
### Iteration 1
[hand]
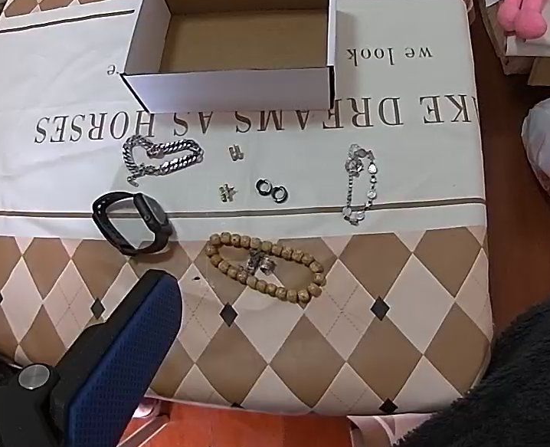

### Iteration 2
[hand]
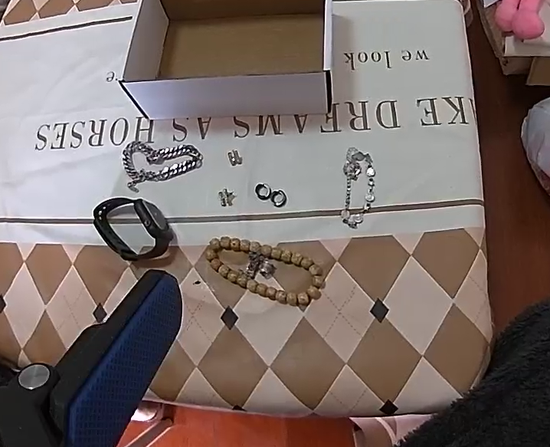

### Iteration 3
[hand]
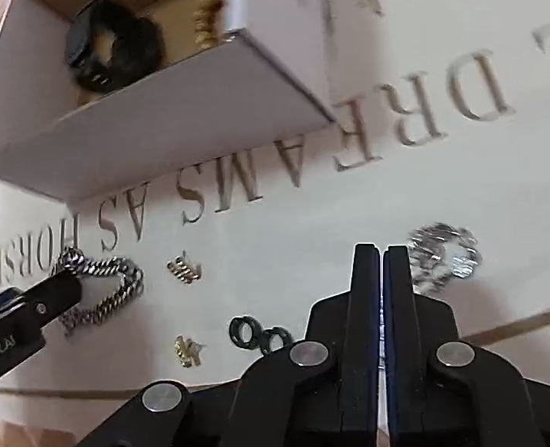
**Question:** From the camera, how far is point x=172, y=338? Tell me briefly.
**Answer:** It's about 20.8 cm away.

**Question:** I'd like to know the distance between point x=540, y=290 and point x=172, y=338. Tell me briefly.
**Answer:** They're about 15.3 cm apart.

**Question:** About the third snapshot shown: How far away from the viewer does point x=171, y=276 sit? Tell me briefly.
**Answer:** I'd say 21.5 cm.

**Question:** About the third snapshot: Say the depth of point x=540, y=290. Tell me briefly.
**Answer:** That's 13.6 cm.

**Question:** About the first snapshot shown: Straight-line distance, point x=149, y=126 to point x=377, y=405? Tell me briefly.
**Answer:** Roughly 31.4 cm in a straight line.

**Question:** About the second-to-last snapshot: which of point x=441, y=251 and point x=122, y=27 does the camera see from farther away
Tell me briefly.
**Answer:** Point x=122, y=27 is farther.

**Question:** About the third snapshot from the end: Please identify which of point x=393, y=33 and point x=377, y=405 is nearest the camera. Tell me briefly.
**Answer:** The nearer one is point x=377, y=405.

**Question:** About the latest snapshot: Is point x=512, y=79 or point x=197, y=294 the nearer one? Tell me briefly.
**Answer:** Point x=512, y=79 is in front.

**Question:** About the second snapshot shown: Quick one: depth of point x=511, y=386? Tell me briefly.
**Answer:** 31.3 cm.

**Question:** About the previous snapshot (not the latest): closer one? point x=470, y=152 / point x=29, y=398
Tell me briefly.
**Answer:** It looks like point x=29, y=398 is nearer.

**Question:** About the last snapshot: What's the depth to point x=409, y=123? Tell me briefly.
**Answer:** 16.8 cm, roughly.

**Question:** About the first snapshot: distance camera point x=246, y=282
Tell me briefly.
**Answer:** 38.0 cm or so.

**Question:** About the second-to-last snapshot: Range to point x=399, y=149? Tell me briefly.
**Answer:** It's roughly 39.8 cm from the lens.

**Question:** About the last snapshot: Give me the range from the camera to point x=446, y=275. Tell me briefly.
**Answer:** Estimated at 15.3 cm.

